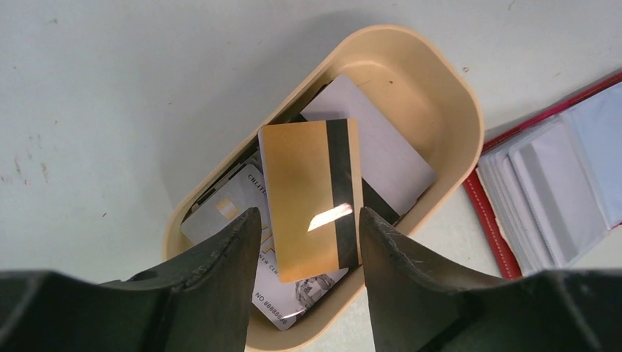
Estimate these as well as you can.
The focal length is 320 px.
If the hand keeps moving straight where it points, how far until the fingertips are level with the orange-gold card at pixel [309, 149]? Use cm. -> 3.7 centimetres.
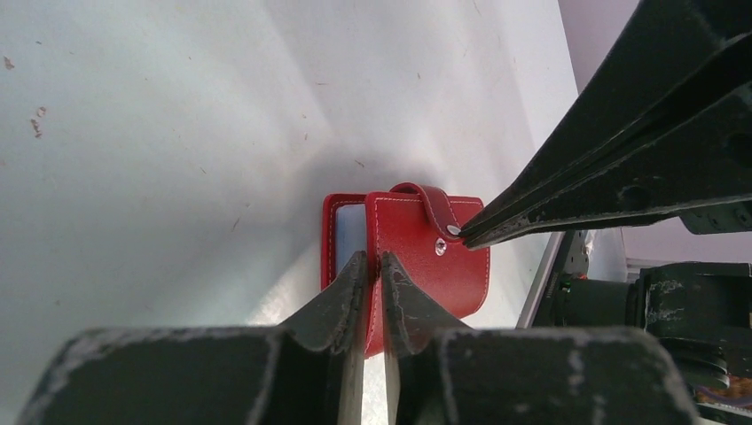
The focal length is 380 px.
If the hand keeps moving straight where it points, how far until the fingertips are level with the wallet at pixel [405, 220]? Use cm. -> 2.3 centimetres.
